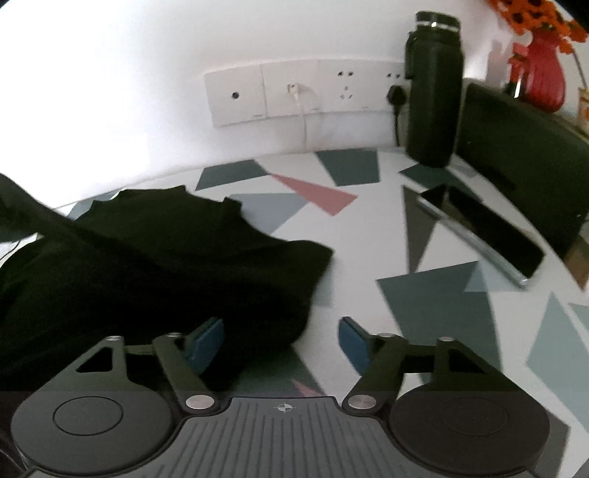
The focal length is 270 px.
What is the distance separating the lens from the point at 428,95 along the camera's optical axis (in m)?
0.30

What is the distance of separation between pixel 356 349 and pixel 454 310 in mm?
147

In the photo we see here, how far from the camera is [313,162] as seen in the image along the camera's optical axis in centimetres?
39.4

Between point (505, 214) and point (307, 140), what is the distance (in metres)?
0.33

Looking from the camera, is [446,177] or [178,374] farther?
[446,177]

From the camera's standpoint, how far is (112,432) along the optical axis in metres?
0.04

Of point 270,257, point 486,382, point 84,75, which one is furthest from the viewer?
point 84,75

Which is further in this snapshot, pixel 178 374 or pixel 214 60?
pixel 214 60

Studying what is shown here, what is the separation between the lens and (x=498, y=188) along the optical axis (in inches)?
12.60

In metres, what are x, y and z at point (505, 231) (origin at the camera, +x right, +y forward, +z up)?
(0.255, 0.233, 0.028)

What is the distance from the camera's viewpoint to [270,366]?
0.599 ft

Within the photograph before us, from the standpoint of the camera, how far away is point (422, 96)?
0.31m

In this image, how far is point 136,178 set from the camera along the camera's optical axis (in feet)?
1.39

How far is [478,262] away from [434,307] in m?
0.09

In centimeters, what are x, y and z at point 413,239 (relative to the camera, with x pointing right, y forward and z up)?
(13.6, 25.8, 1.7)

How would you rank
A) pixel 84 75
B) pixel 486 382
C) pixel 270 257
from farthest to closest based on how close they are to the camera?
pixel 84 75 > pixel 270 257 > pixel 486 382

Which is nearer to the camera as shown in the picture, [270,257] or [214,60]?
[270,257]

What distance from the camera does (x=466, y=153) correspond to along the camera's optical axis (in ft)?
1.26

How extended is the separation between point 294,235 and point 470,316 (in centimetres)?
18.7

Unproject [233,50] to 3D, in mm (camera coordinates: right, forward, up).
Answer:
(-67, 311, 296)

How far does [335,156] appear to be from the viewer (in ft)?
1.33

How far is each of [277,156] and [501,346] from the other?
1.305ft

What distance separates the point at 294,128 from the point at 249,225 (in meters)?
0.21
